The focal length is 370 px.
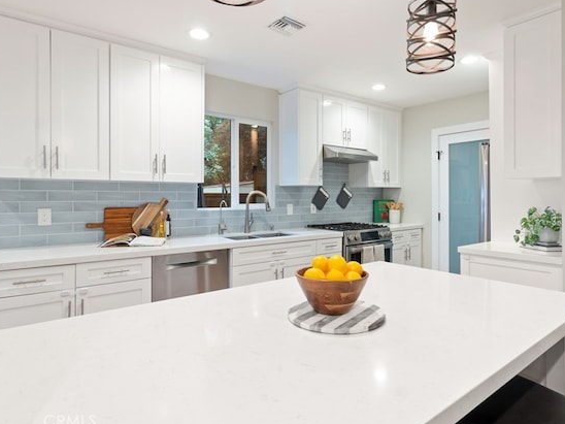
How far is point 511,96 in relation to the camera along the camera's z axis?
248cm

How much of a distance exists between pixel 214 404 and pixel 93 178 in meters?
2.35

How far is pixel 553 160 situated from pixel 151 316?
248 cm

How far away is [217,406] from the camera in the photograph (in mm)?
691

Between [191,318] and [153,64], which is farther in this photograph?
[153,64]

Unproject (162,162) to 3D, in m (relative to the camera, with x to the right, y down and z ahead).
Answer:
(-0.96, -0.39, 2.91)

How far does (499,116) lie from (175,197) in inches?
110

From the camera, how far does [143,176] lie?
9.29 feet

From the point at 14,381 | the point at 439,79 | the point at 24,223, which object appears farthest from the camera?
the point at 439,79

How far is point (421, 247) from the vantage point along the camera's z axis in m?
4.67

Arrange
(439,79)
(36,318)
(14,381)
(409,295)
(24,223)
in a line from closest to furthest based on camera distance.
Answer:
(14,381) → (409,295) → (36,318) → (24,223) → (439,79)

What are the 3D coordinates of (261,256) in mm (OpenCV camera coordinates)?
(-179, 375, 3103)

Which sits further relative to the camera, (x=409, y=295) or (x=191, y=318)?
(x=409, y=295)

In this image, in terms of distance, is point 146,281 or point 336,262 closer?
point 336,262

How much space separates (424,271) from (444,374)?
110cm

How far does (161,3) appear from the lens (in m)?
2.23

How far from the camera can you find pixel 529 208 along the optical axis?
106 inches

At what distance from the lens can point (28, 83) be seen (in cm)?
236

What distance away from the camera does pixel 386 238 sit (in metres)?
4.10

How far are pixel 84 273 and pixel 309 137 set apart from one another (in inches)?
98.5

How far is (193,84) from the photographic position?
3058 millimetres

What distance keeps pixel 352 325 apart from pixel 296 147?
2930 millimetres

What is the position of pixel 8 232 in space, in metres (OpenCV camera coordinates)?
(-1.91, 0.14, 2.56)
